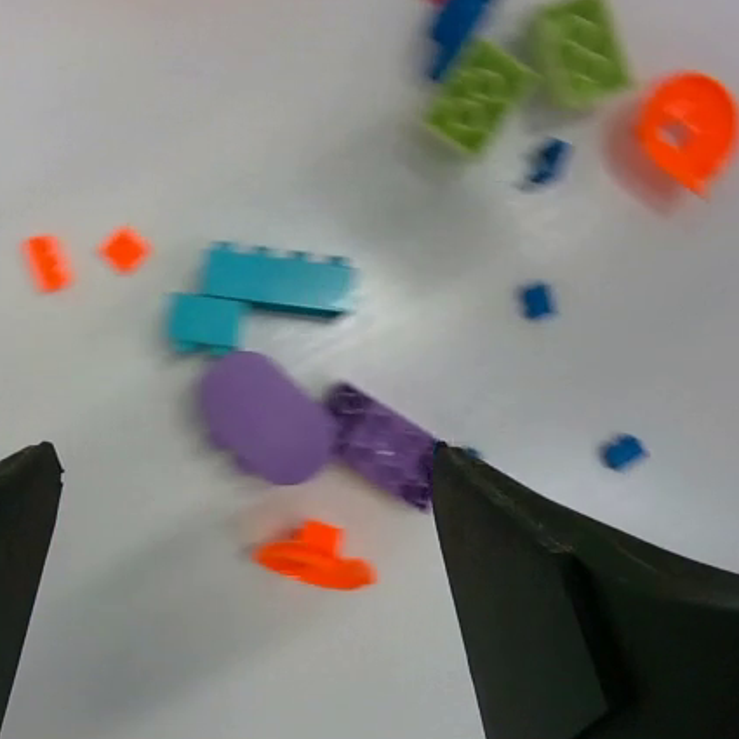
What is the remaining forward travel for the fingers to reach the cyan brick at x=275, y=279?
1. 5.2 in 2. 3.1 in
1
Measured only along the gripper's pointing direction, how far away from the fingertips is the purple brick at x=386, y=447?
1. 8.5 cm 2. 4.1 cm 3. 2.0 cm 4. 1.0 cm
1
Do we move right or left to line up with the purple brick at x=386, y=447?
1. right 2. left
1
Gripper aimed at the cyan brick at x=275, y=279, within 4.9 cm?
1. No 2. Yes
1
